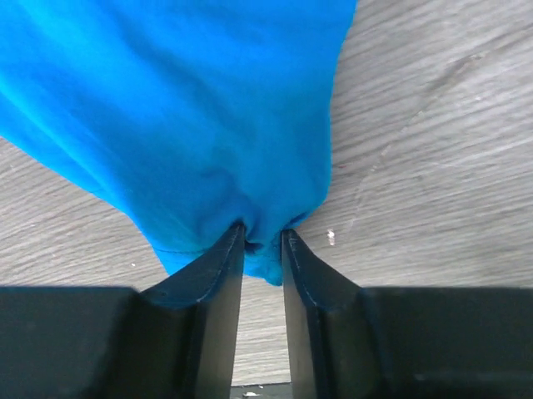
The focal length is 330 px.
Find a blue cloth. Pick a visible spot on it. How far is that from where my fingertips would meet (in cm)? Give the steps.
Where the fingertips would meet: at (261, 238), depth ≈ 14.9 cm
Blue cloth: at (181, 110), depth ≈ 12.6 cm
Ahead = object depth - fingertip depth = 12.6 - 14.9 = -2.3 cm
Right of the fingertips ≈ -3.1 cm
Down from the fingertips ≈ -5.3 cm
Straight-line distance = sqrt(ahead^2 + right^2 + down^2) = sqrt((-2.3)^2 + (-3.1)^2 + (-5.3)^2) = 6.6 cm
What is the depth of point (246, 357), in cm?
19.9
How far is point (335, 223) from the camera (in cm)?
14.4
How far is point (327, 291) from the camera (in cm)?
7.9
